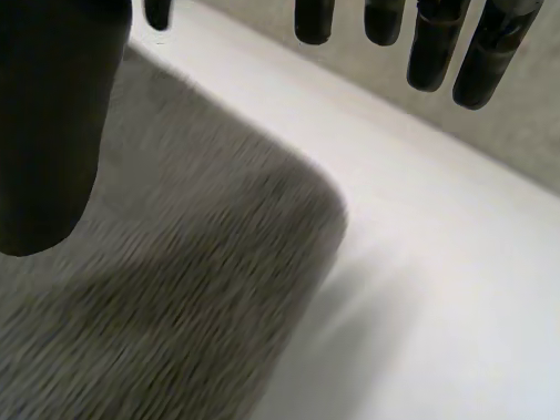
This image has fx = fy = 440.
Give me the direct distance from pixel x=429, y=120 to pixel x=276, y=13.
(A) 169 millimeters
(B) 345 millimeters
(C) 703 millimeters
(B)

1200 millimeters — is pixel x=407, y=120 closer than that to the camera?
(A) No
(B) Yes
(B)

Depth estimate for pixel x=276, y=13, please.
(A) 1458 millimeters
(B) 792 millimeters
(C) 2683 millimeters
(B)

